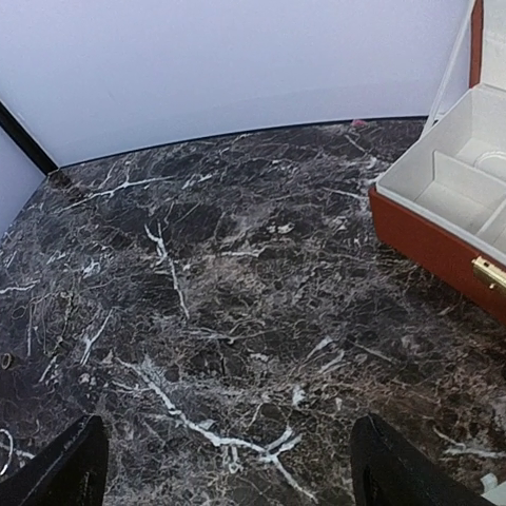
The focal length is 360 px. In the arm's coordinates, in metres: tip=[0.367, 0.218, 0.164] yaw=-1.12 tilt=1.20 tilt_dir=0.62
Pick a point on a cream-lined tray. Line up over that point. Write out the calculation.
Cream-lined tray: pixel (498, 199)
Where the gripper would land: (325, 475)
Gap right in the image ≈ 0.184 m
Gap up in the image ≈ 0.165 m
Image right, in the arm's axes = (cos(yaw), sin(yaw)) = (cos(-1.12), sin(-1.12)) = (0.436, -0.900)
Image up, in the arm's axes = (-sin(yaw), cos(yaw)) = (0.900, 0.436)
Move = gap right × image right + gap up × image up = 0.184 × (0.436, -0.900) + 0.165 × (0.900, 0.436) = (0.229, -0.094) m
New position = tip + move = (0.367, 0.218) + (0.229, -0.094) = (0.596, 0.124) m
Length of the move = √(0.229² + (-0.094)²) = 0.248 m
Lined up to begin with (within 0.02 m)? 0.248 ≥ 0.02, so no
